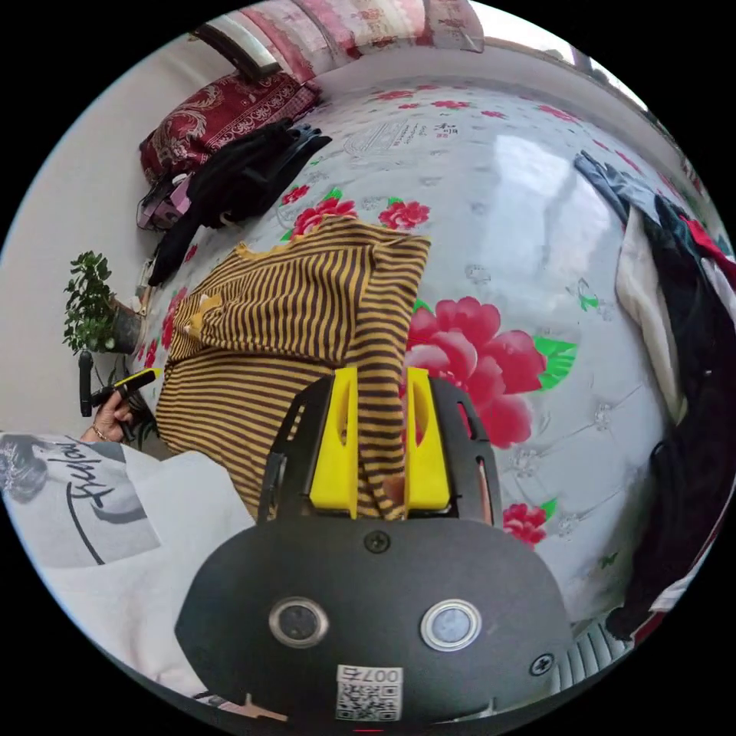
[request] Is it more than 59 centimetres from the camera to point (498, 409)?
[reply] No
